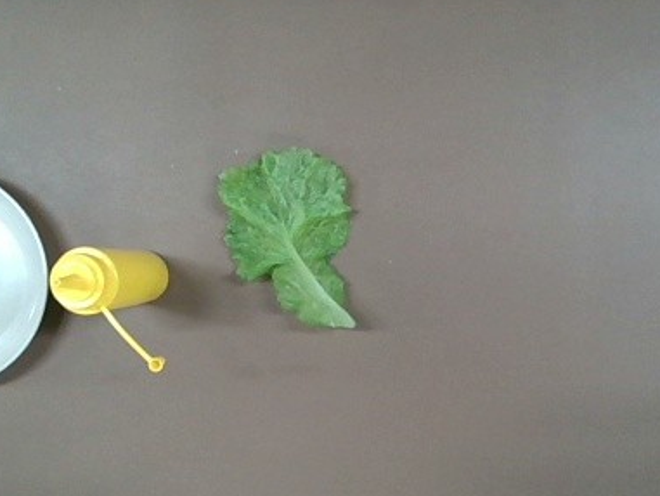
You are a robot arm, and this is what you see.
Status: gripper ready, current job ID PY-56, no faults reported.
[request] How far is the spot at <198, 351> away from the lettuce at <288, 231> (cm)? Round it. Don't use digits.
[reply] Fourteen centimetres.
[request] Need depth of the lettuce at <288, 231> from the camera. Report lengths in cm. Round it. Don't use digits.
[reply] Fifty-eight centimetres.
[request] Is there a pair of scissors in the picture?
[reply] No, there are no scissors in the picture.
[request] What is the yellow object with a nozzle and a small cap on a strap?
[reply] A squeeze bottle
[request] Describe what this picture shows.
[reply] A green lettuce leaf lies on a brownish-grey surface next to a yellow squeeze bottle, with part of a white round dish at the left edge.
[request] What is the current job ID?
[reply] PY-56
[request] What's the camera's distance to the spot at <92, 373> (cm)? Round it. Don't use digits.
[reply] Sixty-one centimetres.
